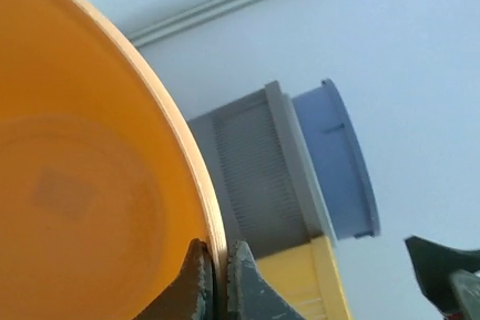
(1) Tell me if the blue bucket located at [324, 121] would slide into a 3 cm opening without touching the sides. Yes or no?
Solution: No
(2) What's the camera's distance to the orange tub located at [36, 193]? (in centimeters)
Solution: 17.9
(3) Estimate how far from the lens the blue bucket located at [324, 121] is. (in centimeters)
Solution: 56.0
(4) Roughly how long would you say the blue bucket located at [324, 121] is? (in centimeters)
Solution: 20.9
